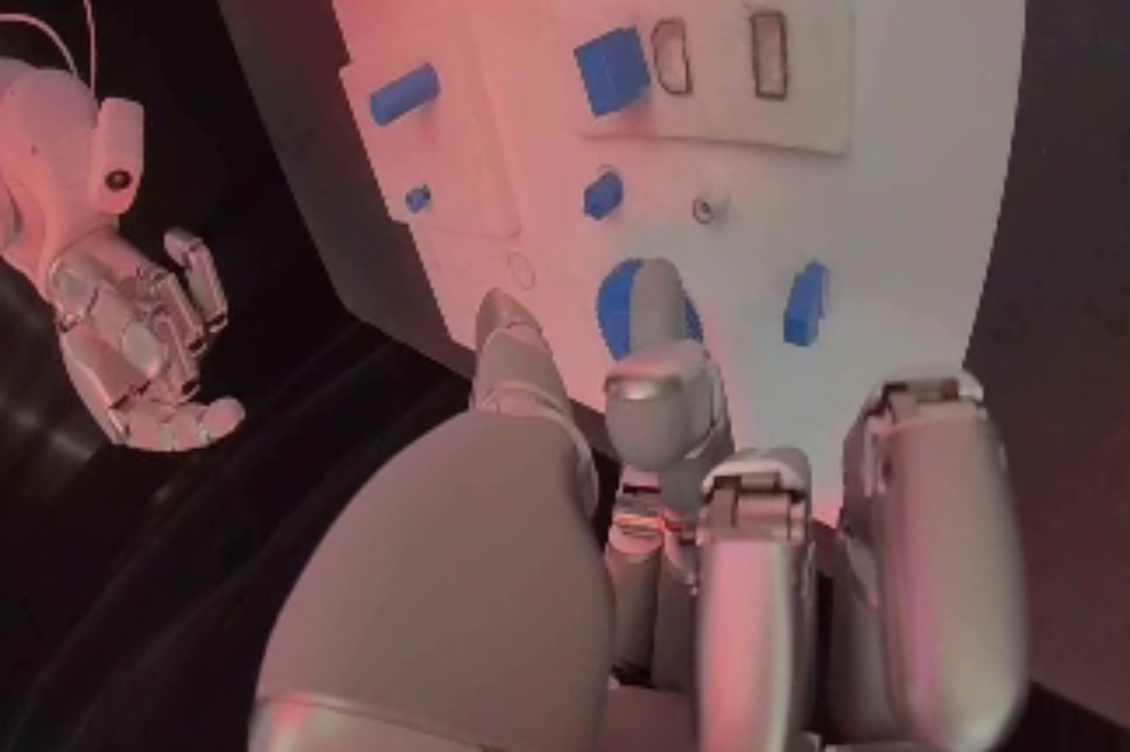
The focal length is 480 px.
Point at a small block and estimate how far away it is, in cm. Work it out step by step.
Position in the image: (613, 71)
Edges: (603, 37), (626, 106)
Size in the image = √((626 − 603)² + (106 − 37)²) = 73 px
True size ≈ 2.1 cm
Distance from the camera = focal length × true size ÷ size in the image = 480 × 2.1 ÷ 73 = 13.8 cm
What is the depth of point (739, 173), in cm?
16.4
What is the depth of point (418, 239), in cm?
35.1
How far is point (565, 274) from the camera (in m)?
0.262
